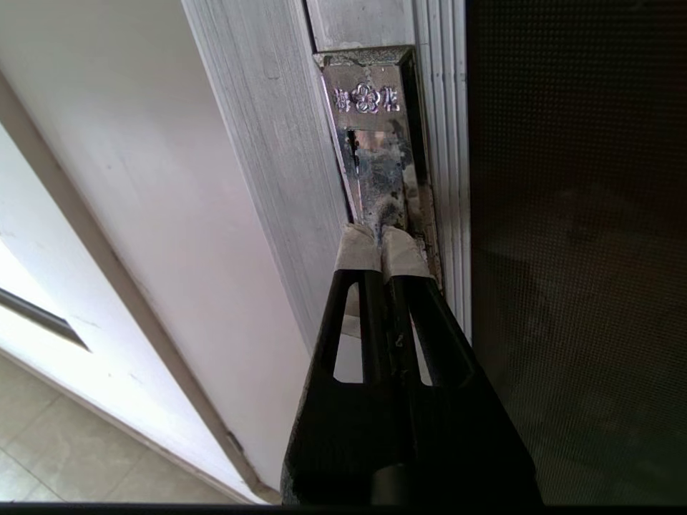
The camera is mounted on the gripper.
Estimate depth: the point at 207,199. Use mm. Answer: approx. 603 mm
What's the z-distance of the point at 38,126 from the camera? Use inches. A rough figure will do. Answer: approx. 29 in
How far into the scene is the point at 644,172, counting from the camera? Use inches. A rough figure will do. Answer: approx. 11 in
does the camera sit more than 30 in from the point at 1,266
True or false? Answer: true
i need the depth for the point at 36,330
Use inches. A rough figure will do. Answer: approx. 64 in
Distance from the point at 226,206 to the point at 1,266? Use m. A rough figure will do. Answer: approx. 1.42 m
